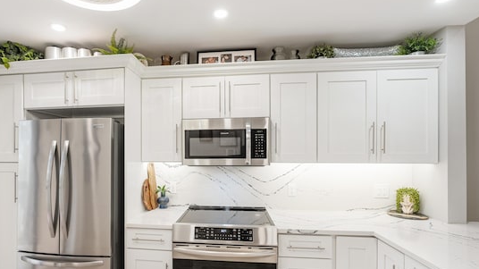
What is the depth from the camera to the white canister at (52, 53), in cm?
232.2
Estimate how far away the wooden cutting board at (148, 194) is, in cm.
261.7
